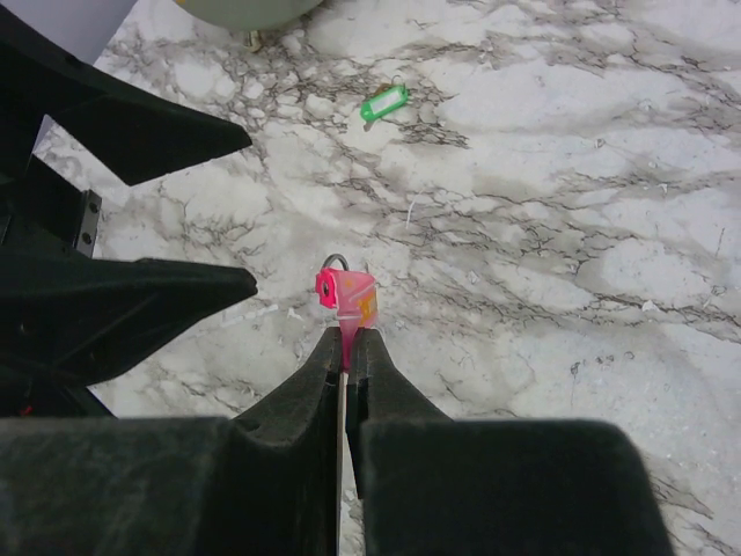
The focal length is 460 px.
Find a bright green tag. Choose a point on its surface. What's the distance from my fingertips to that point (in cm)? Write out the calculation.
Where the fingertips would meet: pixel (351, 336), depth ≈ 14.9 cm
Bright green tag: pixel (374, 109), depth ≈ 43.4 cm
Forward = object depth - fingertip depth = 43.4 - 14.9 = 28.5 cm
Right of the fingertips ≈ 0.9 cm
Down from the fingertips ≈ -18.1 cm
Distance = √(forward² + right² + down²) = √(28.5² + 0.9² + (-18.1)²) = 33.8 cm
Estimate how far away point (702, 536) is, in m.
0.267
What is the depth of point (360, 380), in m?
0.097
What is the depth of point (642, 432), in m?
0.292
